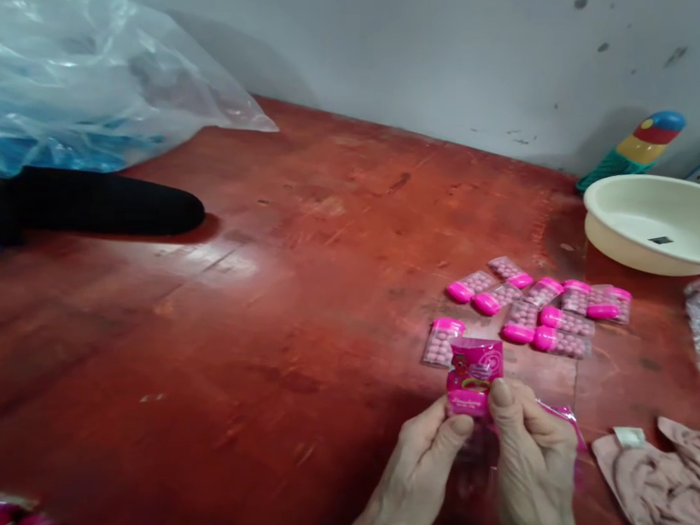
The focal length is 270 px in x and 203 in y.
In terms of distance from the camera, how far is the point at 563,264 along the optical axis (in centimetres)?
36.3

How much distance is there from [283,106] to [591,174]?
2.761 ft

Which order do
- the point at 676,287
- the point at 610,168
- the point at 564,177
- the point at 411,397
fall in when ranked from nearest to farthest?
the point at 411,397 < the point at 676,287 < the point at 610,168 < the point at 564,177

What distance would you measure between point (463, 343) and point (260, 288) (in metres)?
0.28

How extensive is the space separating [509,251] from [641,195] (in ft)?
0.94

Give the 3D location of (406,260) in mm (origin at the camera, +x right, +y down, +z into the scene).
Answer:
(86, -3, 398)

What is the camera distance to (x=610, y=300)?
0.956ft

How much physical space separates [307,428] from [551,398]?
256 mm

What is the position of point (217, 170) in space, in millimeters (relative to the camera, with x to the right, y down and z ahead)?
(-226, -223, 606)

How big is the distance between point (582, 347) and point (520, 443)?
21.7cm

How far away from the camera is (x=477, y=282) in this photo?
13.67 inches

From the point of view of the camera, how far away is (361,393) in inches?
11.00

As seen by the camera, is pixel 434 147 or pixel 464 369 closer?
pixel 464 369

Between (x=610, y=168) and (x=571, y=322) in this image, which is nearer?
(x=571, y=322)

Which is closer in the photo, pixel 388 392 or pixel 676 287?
pixel 388 392

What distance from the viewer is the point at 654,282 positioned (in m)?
0.32

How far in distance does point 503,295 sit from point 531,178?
0.45 m

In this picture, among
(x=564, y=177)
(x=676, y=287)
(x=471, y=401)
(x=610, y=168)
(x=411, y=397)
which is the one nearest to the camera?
(x=471, y=401)

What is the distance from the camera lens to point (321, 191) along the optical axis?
0.54 metres

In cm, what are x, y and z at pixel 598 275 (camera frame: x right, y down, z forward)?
(40.4, 2.6, 34.4)

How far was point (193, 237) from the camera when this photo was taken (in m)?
0.49

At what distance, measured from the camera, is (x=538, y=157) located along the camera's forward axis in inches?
22.79

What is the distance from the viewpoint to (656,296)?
0.30m
